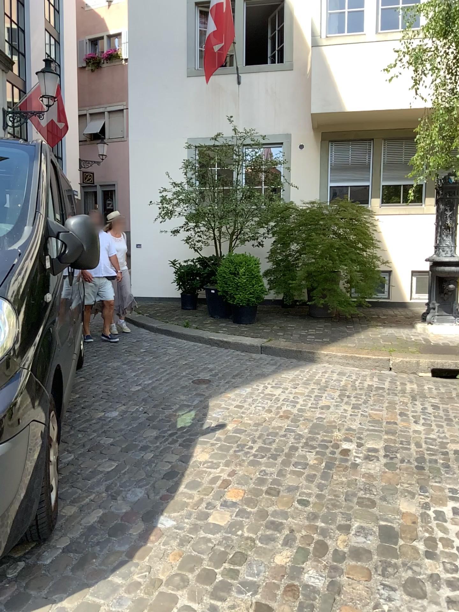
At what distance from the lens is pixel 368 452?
326 centimetres

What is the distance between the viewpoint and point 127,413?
153 inches

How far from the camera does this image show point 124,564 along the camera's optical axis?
2.09 meters

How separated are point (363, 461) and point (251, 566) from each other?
126cm

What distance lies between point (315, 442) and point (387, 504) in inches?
32.8

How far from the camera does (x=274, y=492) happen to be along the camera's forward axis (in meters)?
2.71

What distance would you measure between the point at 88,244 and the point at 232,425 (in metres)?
1.78

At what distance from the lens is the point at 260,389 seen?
470 centimetres

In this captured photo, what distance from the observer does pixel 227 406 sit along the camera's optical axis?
414 centimetres

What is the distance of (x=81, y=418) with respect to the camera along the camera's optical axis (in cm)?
375

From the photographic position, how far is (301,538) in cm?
230

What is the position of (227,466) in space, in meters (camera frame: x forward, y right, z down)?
(3.01, -0.02, 0.96)

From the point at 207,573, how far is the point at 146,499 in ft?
2.21

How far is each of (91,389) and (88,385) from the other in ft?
0.48

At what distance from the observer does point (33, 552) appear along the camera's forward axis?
2166mm

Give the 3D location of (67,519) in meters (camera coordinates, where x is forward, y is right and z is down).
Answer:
(2.42, -0.78, 1.02)

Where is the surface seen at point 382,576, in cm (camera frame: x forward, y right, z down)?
(204, 61, 109)
